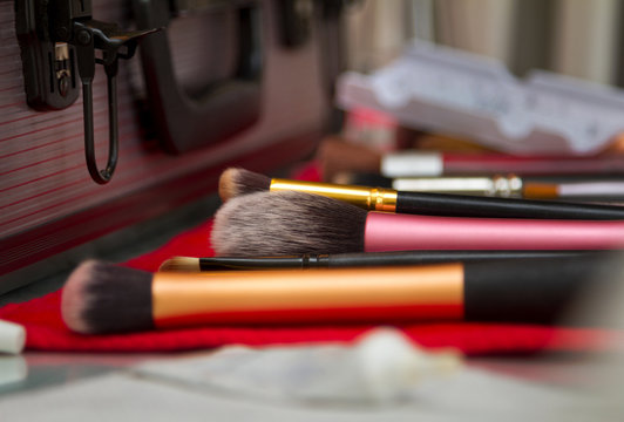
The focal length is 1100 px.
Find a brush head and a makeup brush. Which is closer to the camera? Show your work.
Brush head: at (286, 225), depth ≈ 31.9 cm
Makeup brush: at (324, 294), depth ≈ 28.4 cm
Comparison: 28.4 < 31.9
Answer: makeup brush
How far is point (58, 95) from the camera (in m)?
0.36
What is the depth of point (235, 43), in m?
0.50
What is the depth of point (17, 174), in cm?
35.1
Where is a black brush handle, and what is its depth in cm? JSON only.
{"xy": [365, 260], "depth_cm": 30.3}
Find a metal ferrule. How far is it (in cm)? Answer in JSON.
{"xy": [463, 185], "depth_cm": 42.3}
